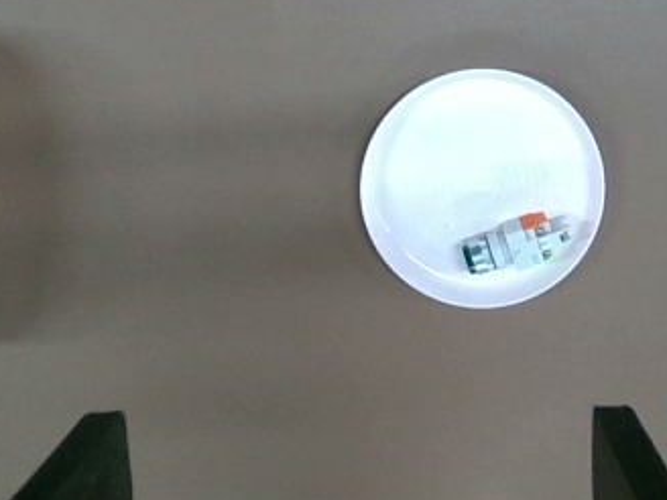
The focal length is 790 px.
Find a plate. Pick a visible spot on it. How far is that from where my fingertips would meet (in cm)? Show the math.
Where the fingertips would meet: pixel (361, 423), depth ≈ 16.4 cm
Plate: pixel (478, 149), depth ≈ 60.6 cm
Forward = object depth − fingertip depth = 60.6 − 16.4 = 44.2 cm
Right of the fingertips ≈ 6.1 cm
Down from the fingertips ≈ -5.1 cm
Distance = √(forward² + right² + down²) = √(44.2² + 6.1² + (-5.1)²) = 44.9 cm
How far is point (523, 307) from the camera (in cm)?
62.6
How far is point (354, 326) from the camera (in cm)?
63.3
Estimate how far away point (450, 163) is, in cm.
60.8
